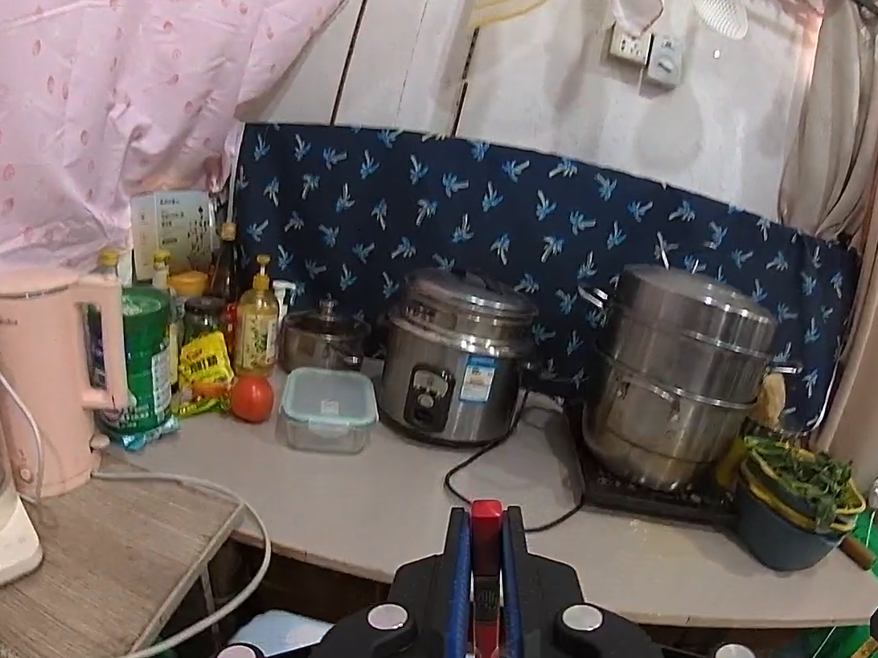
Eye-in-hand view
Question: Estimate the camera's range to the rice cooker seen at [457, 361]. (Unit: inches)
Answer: 30 in.

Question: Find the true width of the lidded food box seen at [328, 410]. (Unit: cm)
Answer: 15 cm.

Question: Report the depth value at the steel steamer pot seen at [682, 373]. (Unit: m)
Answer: 0.68 m.

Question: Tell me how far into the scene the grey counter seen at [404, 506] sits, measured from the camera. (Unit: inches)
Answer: 26 in.

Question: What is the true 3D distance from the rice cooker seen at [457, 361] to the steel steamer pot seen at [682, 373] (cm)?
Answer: 34 cm.

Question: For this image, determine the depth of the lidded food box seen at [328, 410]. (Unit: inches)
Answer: 28 in.

